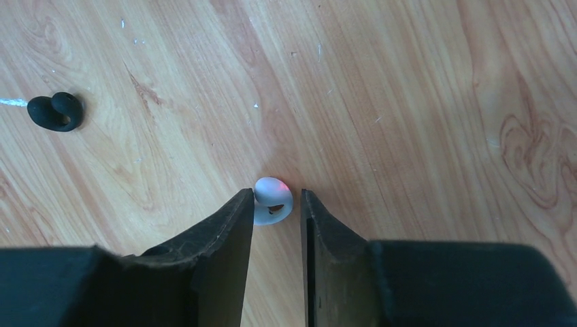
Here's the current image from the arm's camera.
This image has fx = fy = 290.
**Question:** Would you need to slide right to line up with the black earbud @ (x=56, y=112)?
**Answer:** no

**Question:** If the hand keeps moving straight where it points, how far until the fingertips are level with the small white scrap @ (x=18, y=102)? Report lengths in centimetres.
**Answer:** About 6.2 cm along the axis.

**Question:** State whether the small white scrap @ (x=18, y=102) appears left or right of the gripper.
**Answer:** My answer: left.

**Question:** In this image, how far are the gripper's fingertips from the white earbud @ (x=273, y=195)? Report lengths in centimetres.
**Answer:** The white earbud @ (x=273, y=195) is 0.3 cm away.

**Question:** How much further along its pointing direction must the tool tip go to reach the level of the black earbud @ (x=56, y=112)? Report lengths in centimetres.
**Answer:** The black earbud @ (x=56, y=112): 4.7 cm.

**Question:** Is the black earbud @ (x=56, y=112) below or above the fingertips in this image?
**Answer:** In the image, the black earbud @ (x=56, y=112) is above the fingertips.

